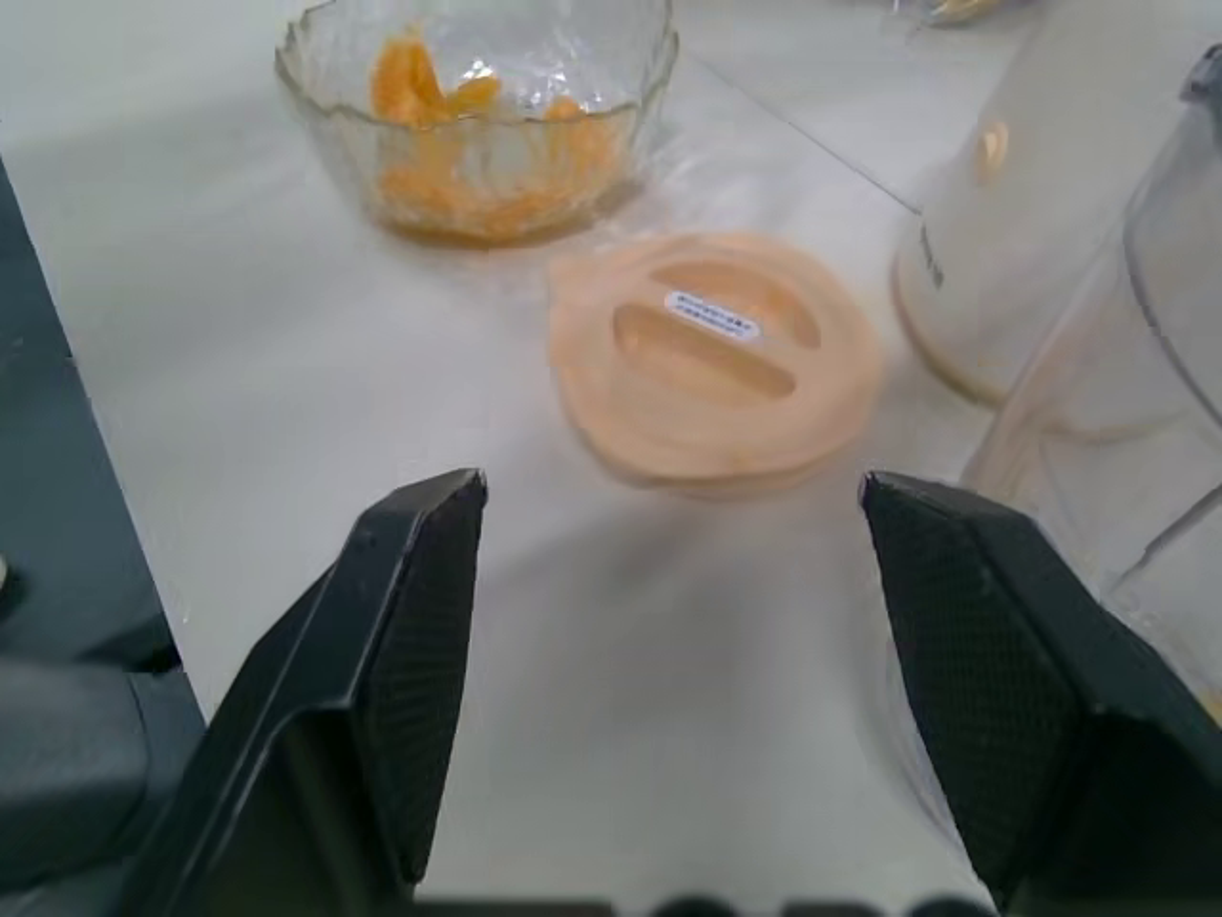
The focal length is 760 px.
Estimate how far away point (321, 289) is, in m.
0.316
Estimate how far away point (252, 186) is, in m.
0.352
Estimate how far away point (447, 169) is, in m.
0.293
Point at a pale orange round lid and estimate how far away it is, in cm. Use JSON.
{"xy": [718, 363], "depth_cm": 27.7}
